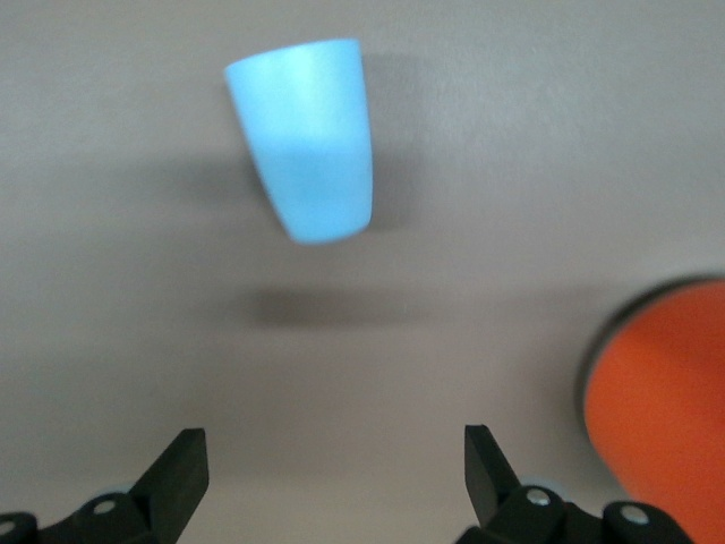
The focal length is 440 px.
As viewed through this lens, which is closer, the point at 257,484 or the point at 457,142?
the point at 457,142

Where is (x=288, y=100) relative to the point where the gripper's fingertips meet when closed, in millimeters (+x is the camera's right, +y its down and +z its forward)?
(-29, -149, 60)

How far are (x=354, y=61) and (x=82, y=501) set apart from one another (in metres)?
0.44

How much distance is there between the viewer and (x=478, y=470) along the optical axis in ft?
0.42

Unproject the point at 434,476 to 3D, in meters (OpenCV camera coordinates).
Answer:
(0.059, 0.174, 0.374)

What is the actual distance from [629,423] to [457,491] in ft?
0.54

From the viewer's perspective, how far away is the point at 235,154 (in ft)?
0.99

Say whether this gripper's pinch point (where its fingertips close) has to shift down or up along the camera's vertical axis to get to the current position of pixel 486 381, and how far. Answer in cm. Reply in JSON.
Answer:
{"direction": "down", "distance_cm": 2.5}

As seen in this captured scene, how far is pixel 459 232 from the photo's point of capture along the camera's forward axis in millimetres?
310

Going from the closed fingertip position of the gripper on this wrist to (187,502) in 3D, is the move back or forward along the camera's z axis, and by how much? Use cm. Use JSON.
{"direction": "back", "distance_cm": 3.1}

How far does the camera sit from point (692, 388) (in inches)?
9.44

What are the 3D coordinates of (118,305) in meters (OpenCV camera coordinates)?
(-0.193, 0.025, 0.340)

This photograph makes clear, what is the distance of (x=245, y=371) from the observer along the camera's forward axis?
1.155 feet

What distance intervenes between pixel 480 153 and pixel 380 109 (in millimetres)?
73

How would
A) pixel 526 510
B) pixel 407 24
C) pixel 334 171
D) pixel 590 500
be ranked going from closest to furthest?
pixel 526 510, pixel 334 171, pixel 407 24, pixel 590 500

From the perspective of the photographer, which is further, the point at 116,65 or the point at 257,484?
the point at 257,484

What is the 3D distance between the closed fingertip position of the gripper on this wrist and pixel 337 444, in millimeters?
223

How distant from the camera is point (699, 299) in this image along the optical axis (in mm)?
285

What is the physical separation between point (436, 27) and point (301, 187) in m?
0.14

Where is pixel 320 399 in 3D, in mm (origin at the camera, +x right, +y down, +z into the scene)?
(-37, 102, 357)

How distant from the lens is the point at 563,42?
0.27 metres

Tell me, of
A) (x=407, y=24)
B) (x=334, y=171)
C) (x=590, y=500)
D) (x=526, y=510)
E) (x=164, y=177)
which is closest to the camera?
(x=526, y=510)

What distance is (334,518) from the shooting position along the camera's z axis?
0.39 meters

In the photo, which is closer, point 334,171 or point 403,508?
point 334,171

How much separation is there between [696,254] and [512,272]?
0.13 m

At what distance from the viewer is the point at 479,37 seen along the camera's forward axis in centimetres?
27.3

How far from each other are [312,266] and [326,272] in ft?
0.04
